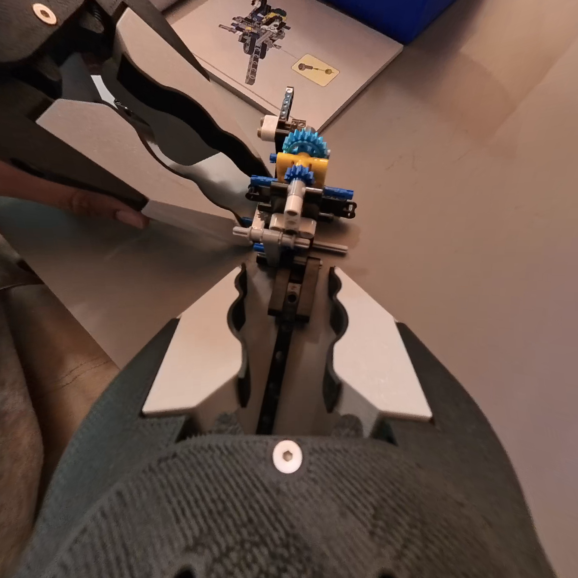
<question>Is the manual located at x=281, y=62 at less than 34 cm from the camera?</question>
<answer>Yes.</answer>
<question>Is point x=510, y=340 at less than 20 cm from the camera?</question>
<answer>Yes.</answer>
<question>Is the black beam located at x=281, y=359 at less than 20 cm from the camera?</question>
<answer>Yes.</answer>
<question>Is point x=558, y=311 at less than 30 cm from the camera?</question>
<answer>Yes.</answer>
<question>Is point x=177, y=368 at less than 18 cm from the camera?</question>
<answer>Yes.</answer>
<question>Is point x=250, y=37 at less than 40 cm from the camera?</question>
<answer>Yes.</answer>
